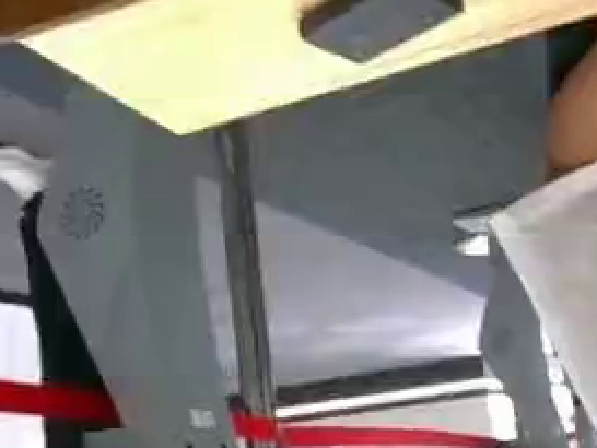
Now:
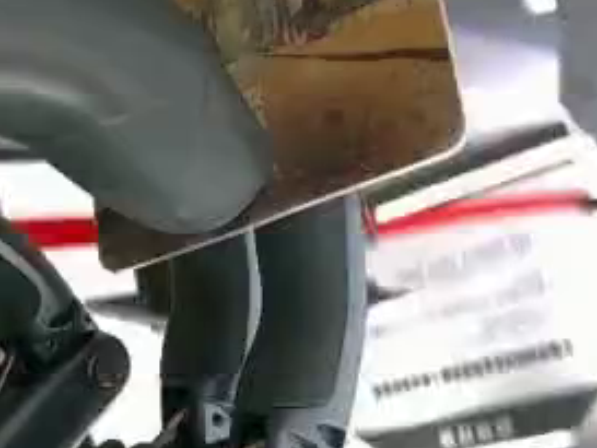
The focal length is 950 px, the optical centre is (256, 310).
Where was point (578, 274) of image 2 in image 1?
out of view
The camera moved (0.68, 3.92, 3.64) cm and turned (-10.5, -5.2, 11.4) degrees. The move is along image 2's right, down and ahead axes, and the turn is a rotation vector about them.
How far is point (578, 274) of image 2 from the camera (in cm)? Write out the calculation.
In image 1: out of view, so can't triangulate
Depth ≈ 738.1 cm
